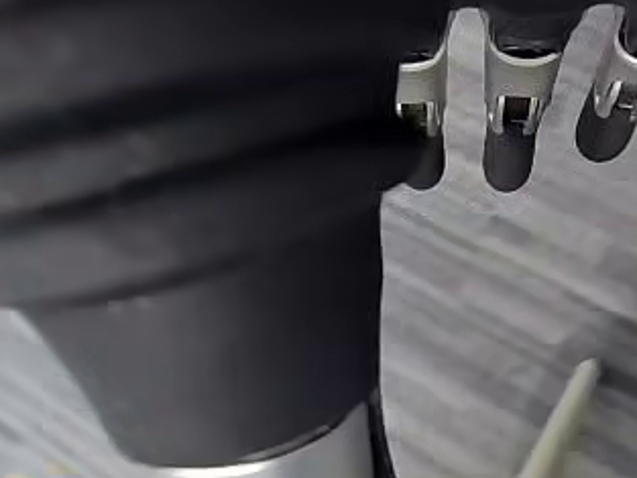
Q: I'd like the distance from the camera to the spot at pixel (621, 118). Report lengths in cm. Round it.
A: About 16 centimetres.
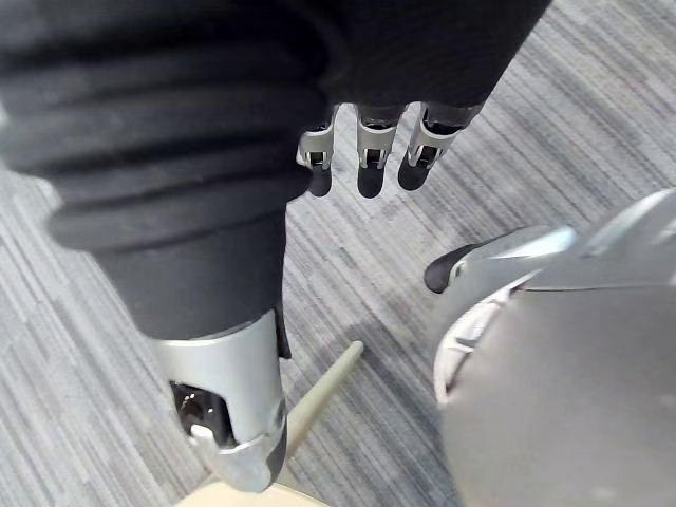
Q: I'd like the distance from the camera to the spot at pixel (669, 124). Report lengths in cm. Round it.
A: About 48 centimetres.
